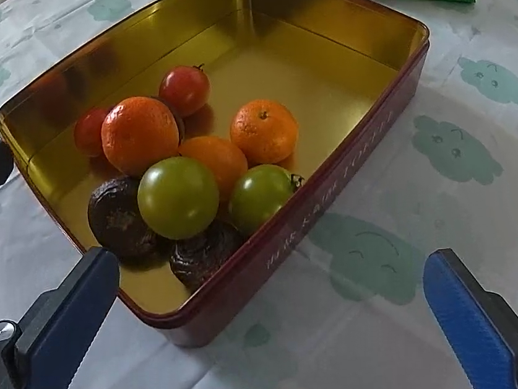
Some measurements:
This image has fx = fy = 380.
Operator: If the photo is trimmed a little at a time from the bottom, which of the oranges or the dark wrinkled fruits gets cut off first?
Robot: The dark wrinkled fruits
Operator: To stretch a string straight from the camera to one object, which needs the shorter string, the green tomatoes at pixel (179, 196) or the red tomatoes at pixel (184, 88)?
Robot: The green tomatoes
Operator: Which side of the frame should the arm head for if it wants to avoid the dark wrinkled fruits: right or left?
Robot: Right
